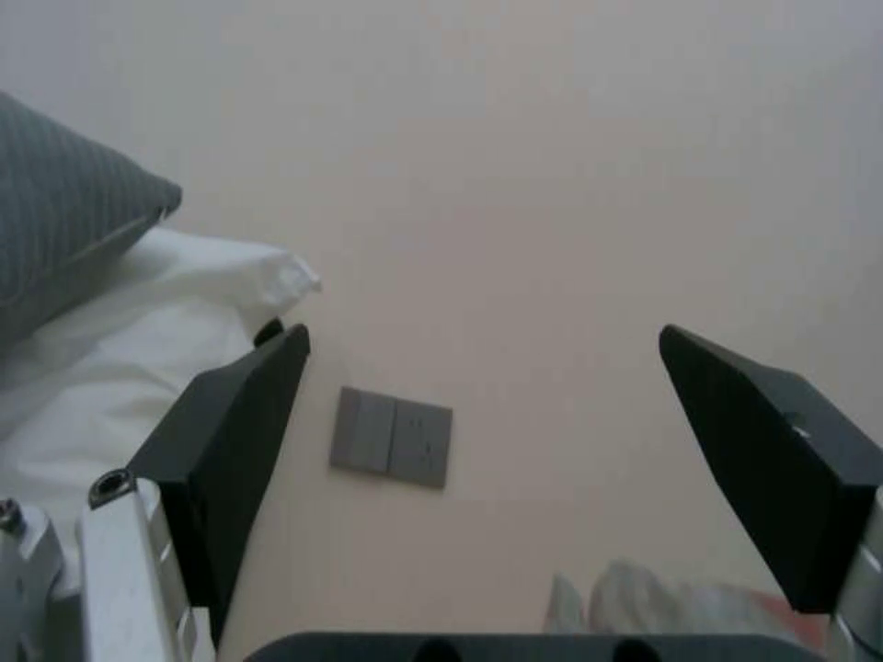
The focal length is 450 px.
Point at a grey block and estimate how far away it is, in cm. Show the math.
Pixel: (363, 430)
Opposite edges: (336, 425), (391, 434)
Apparent span = √((391 − 336)² + (434 − 425)²) = 56 px
Real span ≈ 8.1 cm
Depth = focal length × real span ÷ apparent span = 450 × 8.1 ÷ 56 = 65.1 cm
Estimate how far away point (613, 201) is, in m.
0.749
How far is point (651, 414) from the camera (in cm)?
66.6
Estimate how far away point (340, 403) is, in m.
0.664
